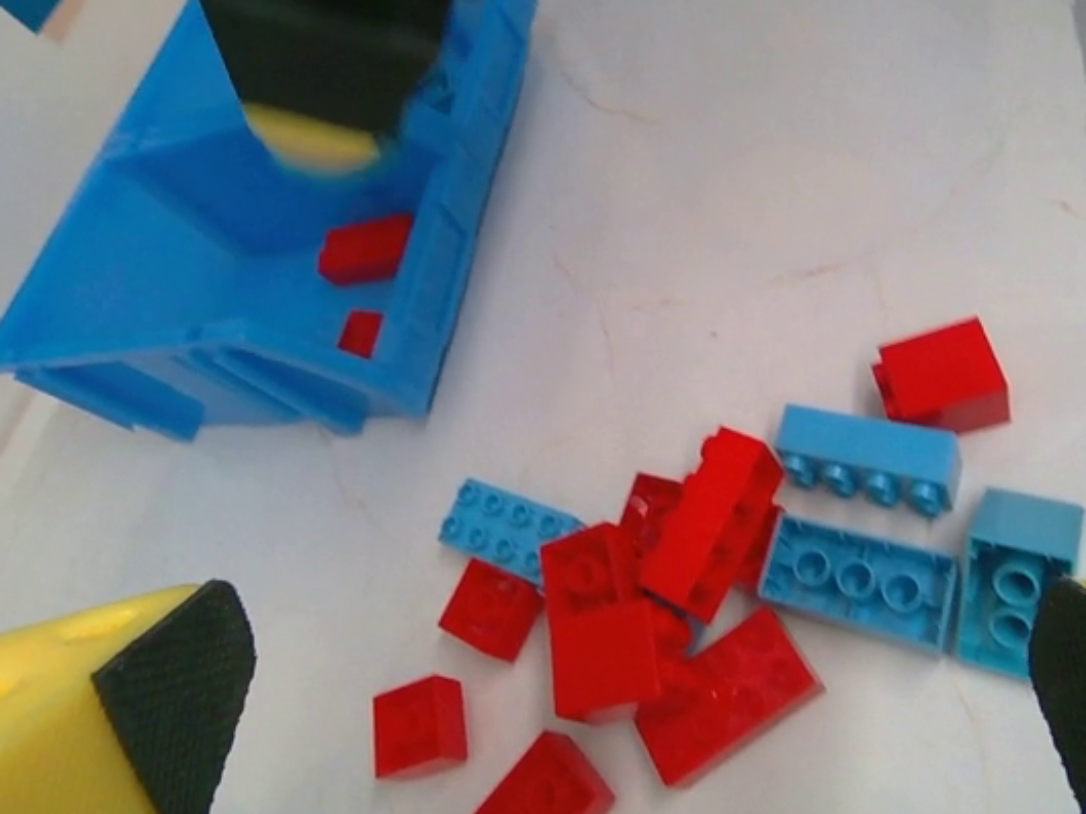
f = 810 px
**The long red lego near [693, 562] is not as close as the red plastic brick near [421, 735] to which side edge of the photo, right or left?**
left

**Turn the photo upside down with a half-turn. Is the long red lego near [693, 562] then to the right or left of the red plastic brick near [421, 735]?**
left

